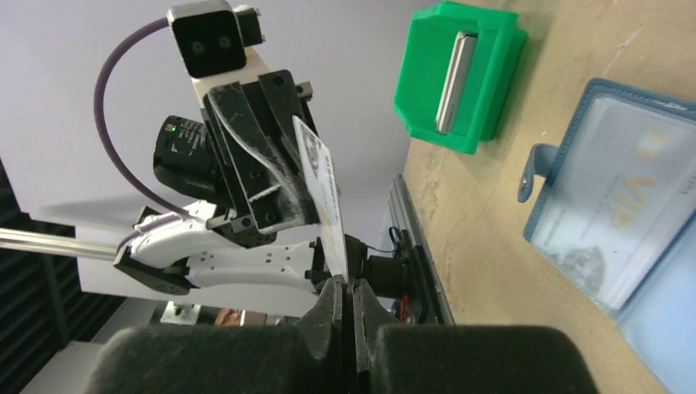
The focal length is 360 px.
In three-dimensional space, how far apart are pixel [40, 263] and pixel [117, 263], in millimetres? Reply in plain English. Looks like 3352 mm.
depth of pixel [117, 263]
[millimetres] Reply in plain English. Around 471 mm.
Range to pixel [407, 287], in millimetres? Reply in plain English. Depth: 529 mm.
how far apart pixel [58, 369] and pixel [535, 85]
[millimetres] Reply in plain English. The distance is about 4321 mm.
I'm trying to tell which is farther from the camera, pixel [58, 369] or pixel [670, 208]. Reply in plain English. The more distant is pixel [58, 369].
